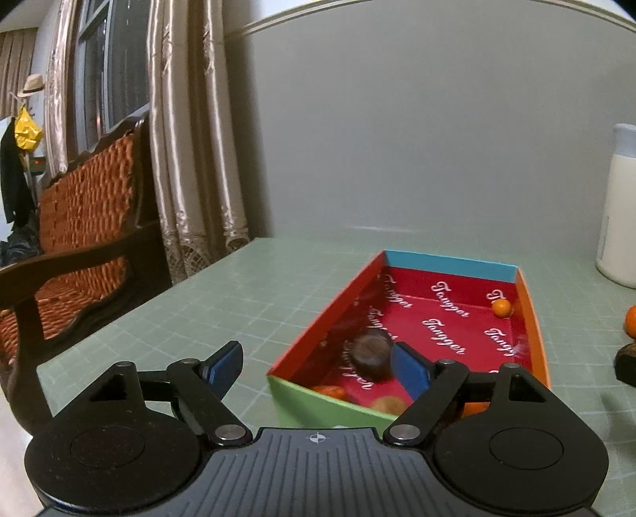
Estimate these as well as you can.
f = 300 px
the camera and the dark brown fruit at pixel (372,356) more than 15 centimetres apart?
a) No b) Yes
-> b
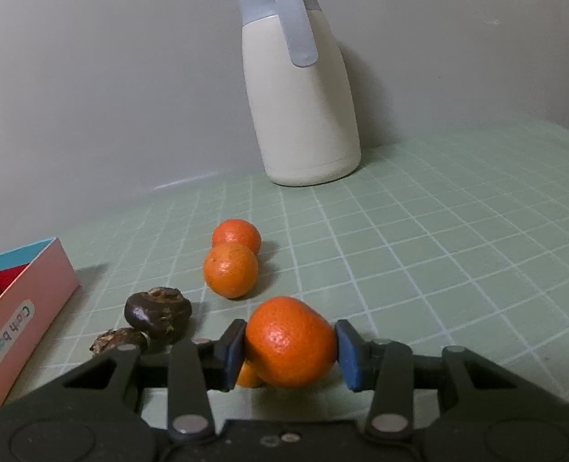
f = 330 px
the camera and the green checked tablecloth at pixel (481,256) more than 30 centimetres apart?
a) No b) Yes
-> a
